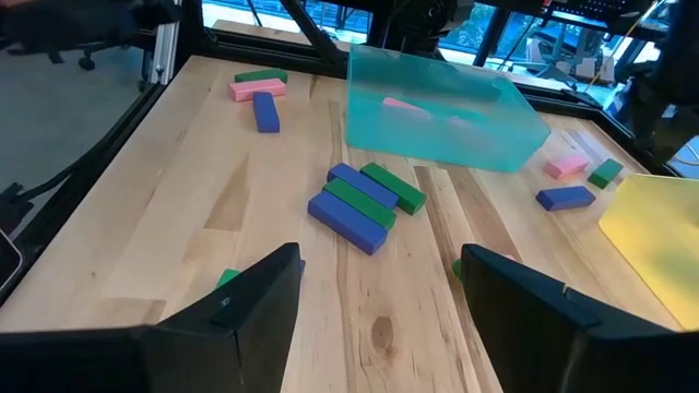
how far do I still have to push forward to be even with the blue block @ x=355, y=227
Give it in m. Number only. 0.191
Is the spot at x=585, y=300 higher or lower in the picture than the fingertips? lower
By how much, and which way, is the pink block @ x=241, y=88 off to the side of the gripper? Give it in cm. left by 16.2
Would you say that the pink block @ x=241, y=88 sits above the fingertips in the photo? yes
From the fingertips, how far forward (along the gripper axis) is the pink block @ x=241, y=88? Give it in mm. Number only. 391
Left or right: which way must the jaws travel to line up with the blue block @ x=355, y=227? left
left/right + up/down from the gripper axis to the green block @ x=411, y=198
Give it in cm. right by 4.6, then down by 7.4
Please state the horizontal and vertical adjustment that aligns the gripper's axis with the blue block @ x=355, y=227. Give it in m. left by 0.011, then down by 0.081
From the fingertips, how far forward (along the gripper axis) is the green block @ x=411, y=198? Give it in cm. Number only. 24.6
